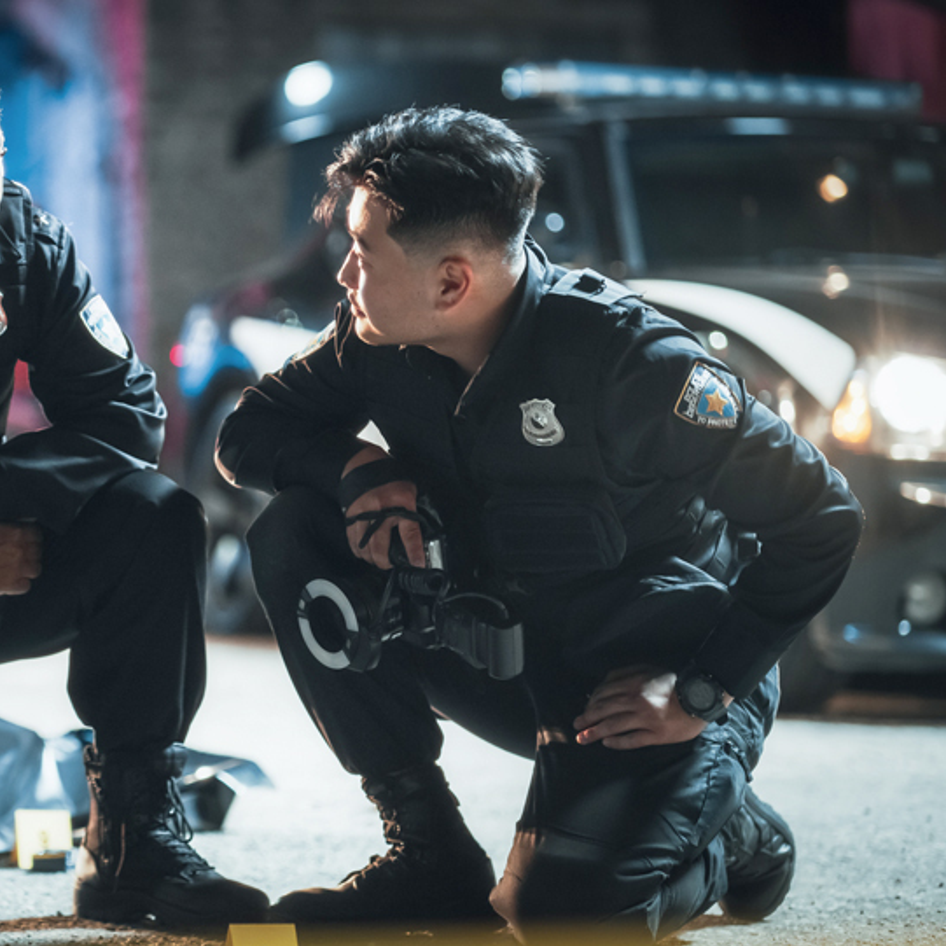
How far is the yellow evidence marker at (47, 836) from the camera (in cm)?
715.8
